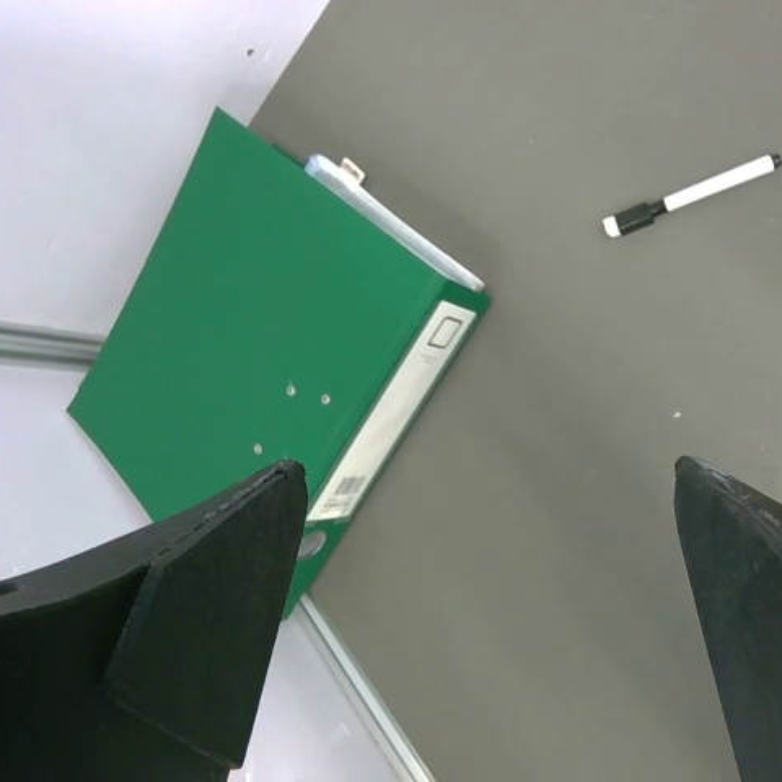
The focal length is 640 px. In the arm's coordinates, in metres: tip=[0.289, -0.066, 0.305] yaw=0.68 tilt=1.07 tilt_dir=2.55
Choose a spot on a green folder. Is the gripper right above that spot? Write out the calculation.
Green folder: pixel (290, 325)
Where the gripper would land: (705, 472)
Error right in the picture ~ -0.270 m
Error up in the picture ~ 0.107 m
Picture right, in the arm's axes = (cos(yaw), sin(yaw)) = (cos(0.68), sin(0.68)) = (0.778, 0.629)
Picture up, in the arm's axes = (-sin(yaw), cos(yaw)) = (-0.629, 0.778)
Move = error right * picture right + error up * picture up = -0.270 * (0.778, 0.629) + 0.107 * (-0.629, 0.778) = (-0.277, -0.087) m
Goal = tip + move = (0.289, -0.066) + (-0.277, -0.087) = (0.012, -0.153) m
Length of the move = sqrt((-0.277)**2 + (-0.087)**2) = 0.290 m
Lined up (within 0.02 m)? 0.290 >= 0.02, so no
